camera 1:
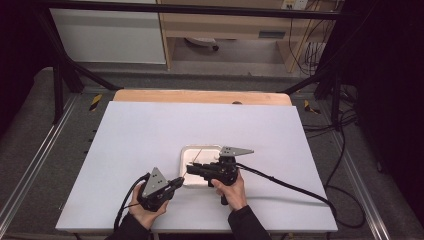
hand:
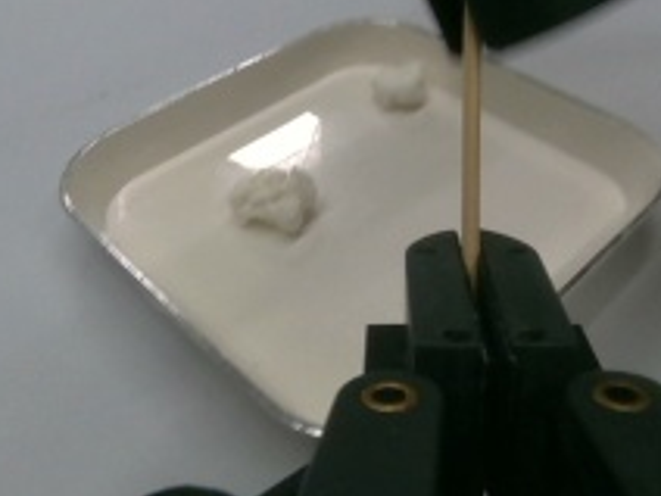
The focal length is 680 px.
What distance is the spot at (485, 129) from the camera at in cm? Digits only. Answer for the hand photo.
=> 25
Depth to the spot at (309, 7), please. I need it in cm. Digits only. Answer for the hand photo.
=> 33
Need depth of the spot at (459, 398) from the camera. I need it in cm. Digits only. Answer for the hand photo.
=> 8
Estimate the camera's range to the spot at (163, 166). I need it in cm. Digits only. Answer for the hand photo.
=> 25
